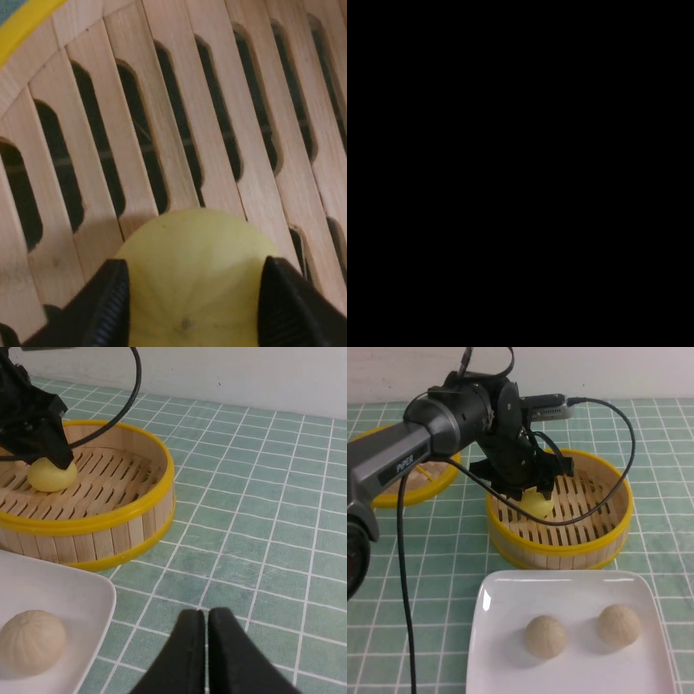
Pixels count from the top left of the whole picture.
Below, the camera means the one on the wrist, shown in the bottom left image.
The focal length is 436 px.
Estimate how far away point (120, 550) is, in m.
0.461
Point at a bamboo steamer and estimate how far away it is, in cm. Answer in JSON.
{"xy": [72, 525], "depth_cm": 42.2}
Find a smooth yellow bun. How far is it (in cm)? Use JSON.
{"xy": [50, 476], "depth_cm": 51.2}
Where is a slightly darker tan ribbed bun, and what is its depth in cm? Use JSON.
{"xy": [30, 640], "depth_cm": 34.6}
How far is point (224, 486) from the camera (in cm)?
59.5
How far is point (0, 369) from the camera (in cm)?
38.9
